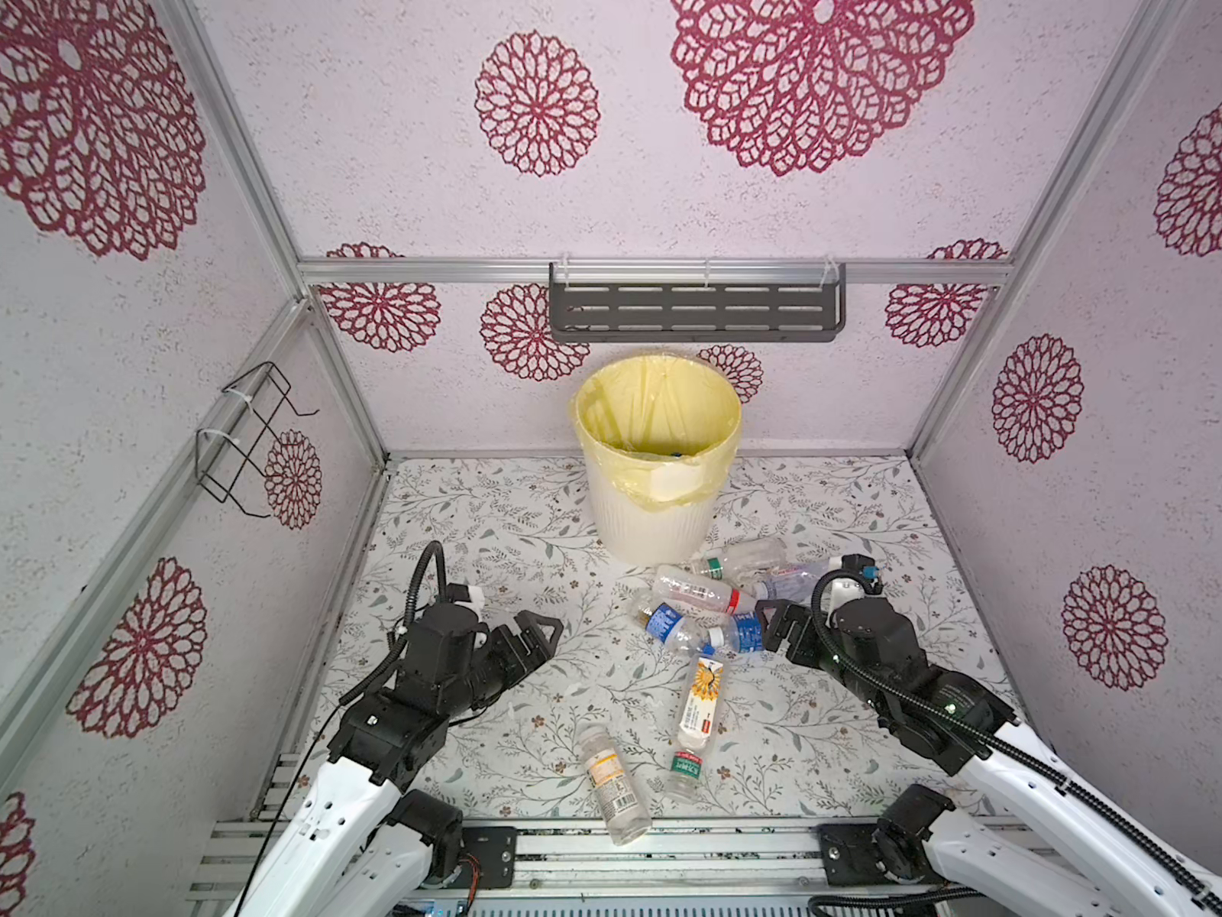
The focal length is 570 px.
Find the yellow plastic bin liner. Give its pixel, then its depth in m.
(660, 429), 1.079 m
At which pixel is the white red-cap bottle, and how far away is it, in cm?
(700, 587), 96.0 cm
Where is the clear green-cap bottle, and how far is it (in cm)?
(760, 552), 107.5 cm
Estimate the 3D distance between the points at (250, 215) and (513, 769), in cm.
91.3
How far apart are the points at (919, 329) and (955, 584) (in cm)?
47.5
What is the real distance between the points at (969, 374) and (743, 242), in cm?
52.9
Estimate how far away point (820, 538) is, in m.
1.098
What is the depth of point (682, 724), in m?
0.811
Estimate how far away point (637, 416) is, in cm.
105.8
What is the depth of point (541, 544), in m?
1.089
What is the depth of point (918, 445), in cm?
124.9
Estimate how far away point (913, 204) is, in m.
0.886
